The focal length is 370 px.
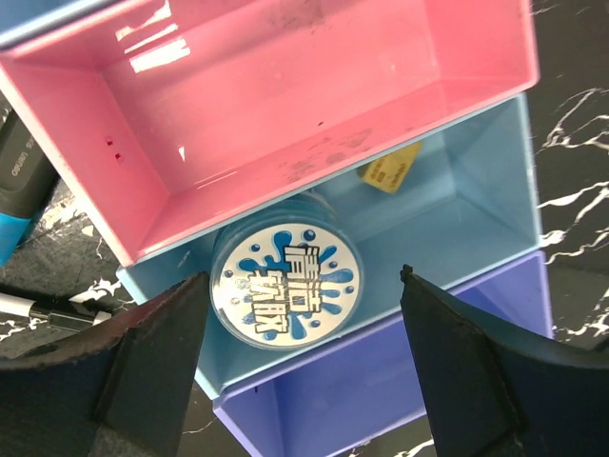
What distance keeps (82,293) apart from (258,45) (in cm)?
17.1

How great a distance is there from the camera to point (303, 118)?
195 mm

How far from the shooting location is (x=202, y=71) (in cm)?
17.9

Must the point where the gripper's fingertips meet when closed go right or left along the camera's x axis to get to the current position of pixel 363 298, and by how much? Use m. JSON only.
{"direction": "right", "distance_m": 0.028}

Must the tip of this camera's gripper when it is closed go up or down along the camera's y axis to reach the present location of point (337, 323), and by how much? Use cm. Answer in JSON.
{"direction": "down", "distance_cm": 2.0}

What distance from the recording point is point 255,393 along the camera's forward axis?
0.699 feet

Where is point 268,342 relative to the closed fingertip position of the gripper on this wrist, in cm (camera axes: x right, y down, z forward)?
(-1.5, 2.8, 1.3)

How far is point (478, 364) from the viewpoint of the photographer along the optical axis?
0.083 m

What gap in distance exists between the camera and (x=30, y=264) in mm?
205

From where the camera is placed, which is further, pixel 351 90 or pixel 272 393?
pixel 272 393

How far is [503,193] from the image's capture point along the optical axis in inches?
7.01

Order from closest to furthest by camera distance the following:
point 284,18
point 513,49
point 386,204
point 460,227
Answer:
point 513,49 < point 284,18 < point 460,227 < point 386,204

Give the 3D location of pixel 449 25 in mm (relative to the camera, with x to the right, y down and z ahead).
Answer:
(66, -96, 171)

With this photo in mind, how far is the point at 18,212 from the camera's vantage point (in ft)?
0.589

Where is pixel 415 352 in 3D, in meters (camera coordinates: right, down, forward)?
(0.038, 0.043, 0.132)

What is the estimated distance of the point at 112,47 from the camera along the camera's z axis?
0.144 meters

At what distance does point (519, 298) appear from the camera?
0.207m

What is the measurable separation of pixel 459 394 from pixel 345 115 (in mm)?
148

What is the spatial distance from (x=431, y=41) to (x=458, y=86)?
3.8cm

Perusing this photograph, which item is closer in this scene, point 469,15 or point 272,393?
point 469,15

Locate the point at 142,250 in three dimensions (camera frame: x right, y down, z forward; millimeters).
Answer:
(-61, 7, 137)

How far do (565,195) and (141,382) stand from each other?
0.903 feet

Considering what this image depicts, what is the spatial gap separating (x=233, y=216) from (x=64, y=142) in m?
0.060

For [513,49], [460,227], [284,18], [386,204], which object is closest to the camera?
[513,49]

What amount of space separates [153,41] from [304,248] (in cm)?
11.8

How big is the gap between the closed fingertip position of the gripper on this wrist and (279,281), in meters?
0.010

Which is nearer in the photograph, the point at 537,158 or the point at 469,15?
the point at 469,15
